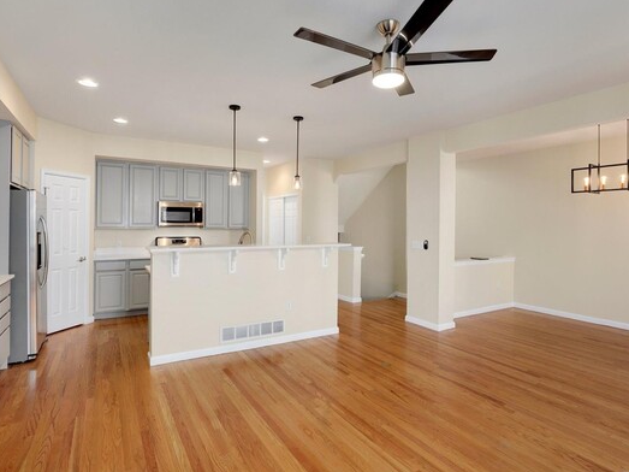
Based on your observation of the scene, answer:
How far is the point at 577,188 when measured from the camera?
5670 millimetres

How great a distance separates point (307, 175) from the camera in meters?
6.95

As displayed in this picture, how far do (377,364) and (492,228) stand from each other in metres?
4.39

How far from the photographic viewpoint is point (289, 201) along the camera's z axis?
7.25 m

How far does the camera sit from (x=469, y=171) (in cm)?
712

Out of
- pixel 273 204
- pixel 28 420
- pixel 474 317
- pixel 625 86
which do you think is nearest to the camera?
pixel 28 420

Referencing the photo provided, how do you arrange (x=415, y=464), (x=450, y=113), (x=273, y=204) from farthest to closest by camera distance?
(x=273, y=204) → (x=450, y=113) → (x=415, y=464)

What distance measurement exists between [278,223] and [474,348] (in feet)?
14.7

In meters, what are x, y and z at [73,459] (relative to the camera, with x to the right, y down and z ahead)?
(-1.43, 1.33, 2.18)

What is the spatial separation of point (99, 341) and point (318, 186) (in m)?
4.38

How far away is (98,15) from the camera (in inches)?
86.3

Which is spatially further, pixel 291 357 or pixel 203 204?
pixel 203 204

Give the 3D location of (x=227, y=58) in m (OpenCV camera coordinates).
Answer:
(-0.67, -1.38, 2.76)

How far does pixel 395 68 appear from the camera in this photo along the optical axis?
2.04 m

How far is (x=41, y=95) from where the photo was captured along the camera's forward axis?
142 inches

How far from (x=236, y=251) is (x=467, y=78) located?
2828 millimetres

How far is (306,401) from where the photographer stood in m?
2.93

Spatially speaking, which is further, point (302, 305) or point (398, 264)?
point (398, 264)

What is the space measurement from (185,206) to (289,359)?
3.42 meters

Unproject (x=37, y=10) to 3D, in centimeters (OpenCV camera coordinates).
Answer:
(-169, -137, 215)

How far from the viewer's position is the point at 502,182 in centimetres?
665

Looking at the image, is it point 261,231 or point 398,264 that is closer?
point 261,231

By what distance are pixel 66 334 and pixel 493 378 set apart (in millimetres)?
4950
